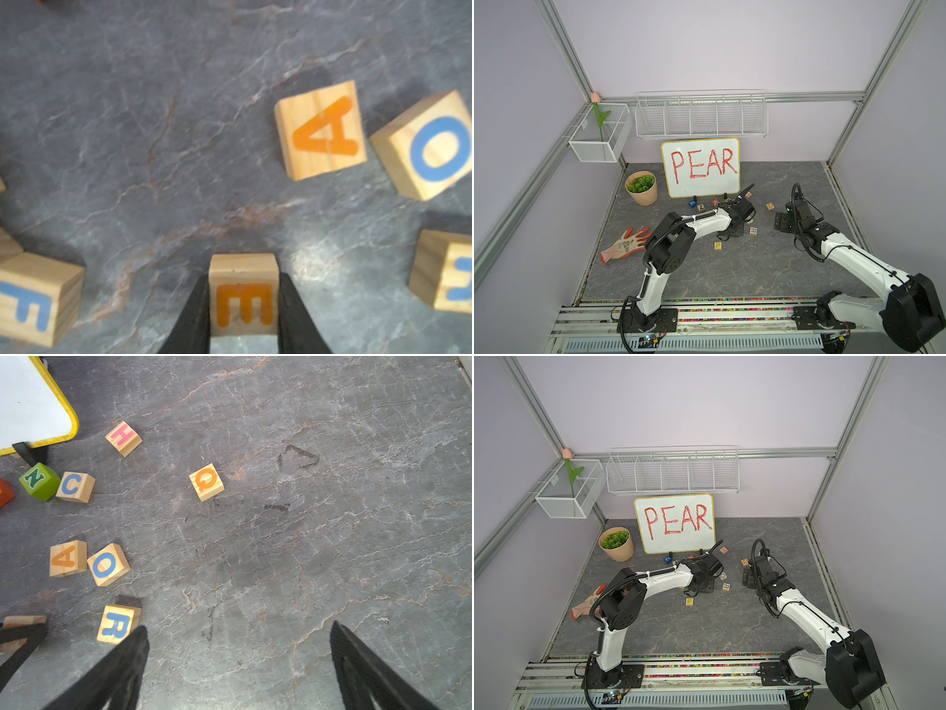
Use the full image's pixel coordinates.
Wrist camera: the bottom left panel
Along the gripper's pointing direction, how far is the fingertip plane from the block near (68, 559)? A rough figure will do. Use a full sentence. Along where the gripper points, the separation between its tips and the block near (68, 559) is 11 centimeters.
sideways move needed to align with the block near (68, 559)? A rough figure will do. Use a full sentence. The arm's lateral step to align the jaws with the block near (68, 559) is 18 centimeters to the left.
